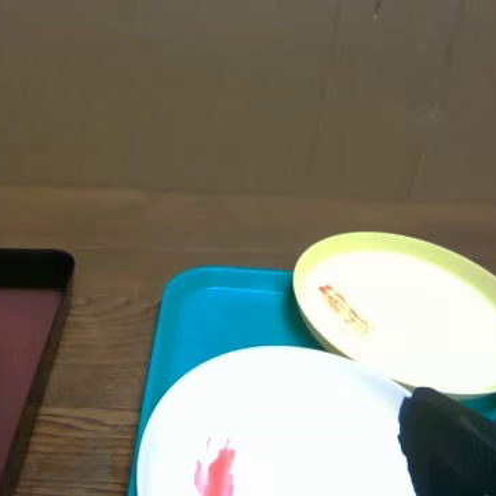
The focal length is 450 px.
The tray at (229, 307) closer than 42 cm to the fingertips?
yes

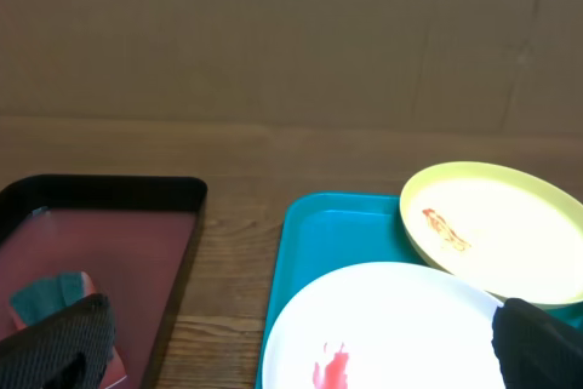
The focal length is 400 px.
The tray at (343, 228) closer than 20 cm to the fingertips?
no

